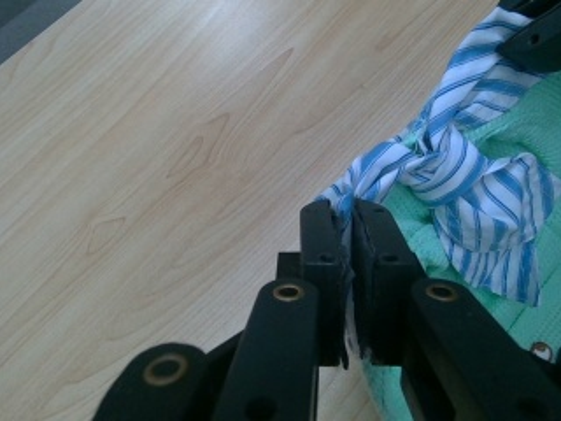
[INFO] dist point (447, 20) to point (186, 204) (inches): 9
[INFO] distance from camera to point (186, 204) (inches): 10
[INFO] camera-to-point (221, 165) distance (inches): 10
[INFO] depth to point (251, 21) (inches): 12
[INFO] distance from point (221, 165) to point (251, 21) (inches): 5
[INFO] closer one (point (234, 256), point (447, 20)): point (234, 256)
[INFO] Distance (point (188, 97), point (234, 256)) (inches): 5
